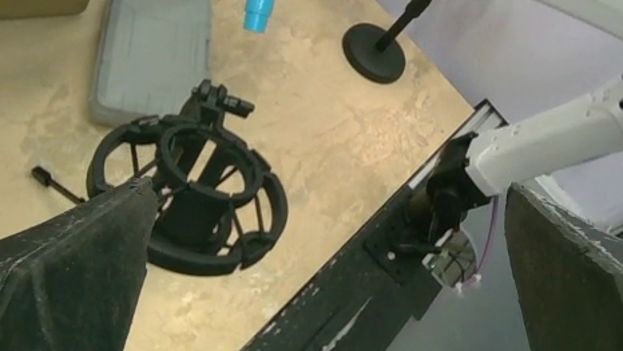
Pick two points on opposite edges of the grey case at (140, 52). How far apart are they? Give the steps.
True size ≈ 11.8 cm
Edge pixels: (99, 46), (207, 64)
Size in pixels = √((207 - 99)² + (64 - 46)²) = 109 px
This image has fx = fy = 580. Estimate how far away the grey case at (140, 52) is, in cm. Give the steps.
Distance = focal length · true size / size in pixels = 580 · 11.8 / 109 = 62.8 cm
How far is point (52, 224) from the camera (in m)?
0.11
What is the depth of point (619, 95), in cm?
52.4
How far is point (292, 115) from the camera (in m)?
0.76
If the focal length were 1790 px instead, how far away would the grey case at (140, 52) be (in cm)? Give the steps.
Distance = focal length · true size / size in pixels = 1790 · 11.8 / 109 = 193.8 cm
